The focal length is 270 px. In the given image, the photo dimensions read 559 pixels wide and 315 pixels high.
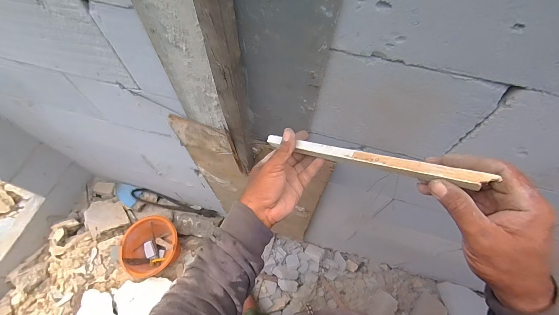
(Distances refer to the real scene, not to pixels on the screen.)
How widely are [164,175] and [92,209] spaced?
59.9cm

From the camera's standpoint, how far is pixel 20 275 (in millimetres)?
1249

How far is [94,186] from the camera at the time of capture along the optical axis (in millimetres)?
1515

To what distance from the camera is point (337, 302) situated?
1.30 metres

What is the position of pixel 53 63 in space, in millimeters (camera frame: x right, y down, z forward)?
(-494, -206, 584)

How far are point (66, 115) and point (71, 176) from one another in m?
0.79

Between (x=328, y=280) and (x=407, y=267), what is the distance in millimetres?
417

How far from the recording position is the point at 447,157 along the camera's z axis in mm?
281

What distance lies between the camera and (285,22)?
319 millimetres

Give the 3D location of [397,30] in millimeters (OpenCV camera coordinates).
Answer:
(132, -142, 297)

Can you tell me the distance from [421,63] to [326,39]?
0.388 feet

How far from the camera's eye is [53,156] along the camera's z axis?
132.1cm

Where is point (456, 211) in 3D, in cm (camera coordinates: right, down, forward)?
(18.0, 5.5, 27.1)

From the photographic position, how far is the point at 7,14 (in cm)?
47.9

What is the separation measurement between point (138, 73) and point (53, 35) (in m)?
0.16

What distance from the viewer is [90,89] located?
2.107 ft

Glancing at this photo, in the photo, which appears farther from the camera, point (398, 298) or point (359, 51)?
point (398, 298)

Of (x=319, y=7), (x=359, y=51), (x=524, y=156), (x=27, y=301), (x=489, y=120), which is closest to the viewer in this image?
(x=319, y=7)

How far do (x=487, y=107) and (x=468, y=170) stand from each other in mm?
141

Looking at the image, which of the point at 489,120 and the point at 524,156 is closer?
the point at 489,120

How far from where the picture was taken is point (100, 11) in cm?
40.6

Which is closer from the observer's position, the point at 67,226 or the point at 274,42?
the point at 274,42

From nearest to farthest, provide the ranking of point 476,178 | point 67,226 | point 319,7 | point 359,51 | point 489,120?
point 476,178 → point 319,7 → point 359,51 → point 489,120 → point 67,226
